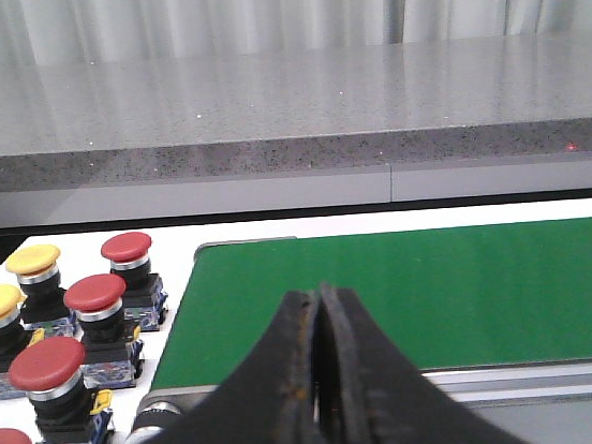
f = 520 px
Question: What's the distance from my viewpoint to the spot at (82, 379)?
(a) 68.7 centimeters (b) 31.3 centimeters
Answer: b

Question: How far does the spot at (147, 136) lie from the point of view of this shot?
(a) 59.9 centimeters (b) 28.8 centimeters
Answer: a

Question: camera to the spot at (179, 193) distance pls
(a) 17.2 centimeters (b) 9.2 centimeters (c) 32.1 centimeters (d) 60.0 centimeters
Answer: d

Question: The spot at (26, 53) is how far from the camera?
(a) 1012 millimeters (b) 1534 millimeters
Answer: a

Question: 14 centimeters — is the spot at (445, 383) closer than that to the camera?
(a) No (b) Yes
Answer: a

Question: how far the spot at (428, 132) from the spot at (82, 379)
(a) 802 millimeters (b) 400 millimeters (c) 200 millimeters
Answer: b

